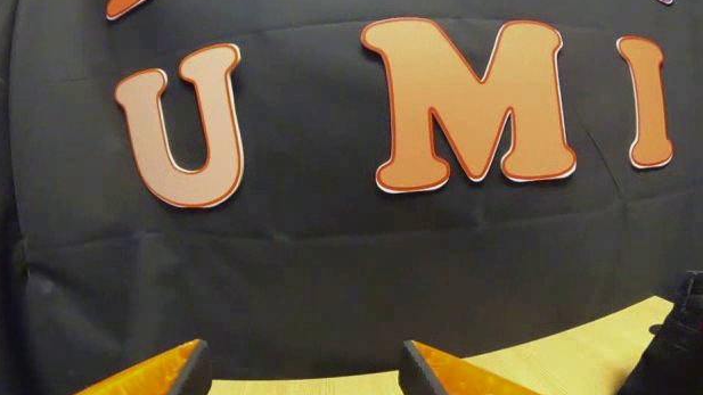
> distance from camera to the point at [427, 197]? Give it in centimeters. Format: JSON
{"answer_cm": 54.5}
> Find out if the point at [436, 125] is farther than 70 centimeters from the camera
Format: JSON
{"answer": false}
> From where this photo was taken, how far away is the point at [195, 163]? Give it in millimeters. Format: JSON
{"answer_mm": 563}
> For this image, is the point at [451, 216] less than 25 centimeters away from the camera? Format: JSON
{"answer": false}
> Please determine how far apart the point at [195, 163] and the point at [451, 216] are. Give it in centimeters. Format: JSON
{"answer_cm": 42.6}
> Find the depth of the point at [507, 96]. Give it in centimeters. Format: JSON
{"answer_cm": 51.9}
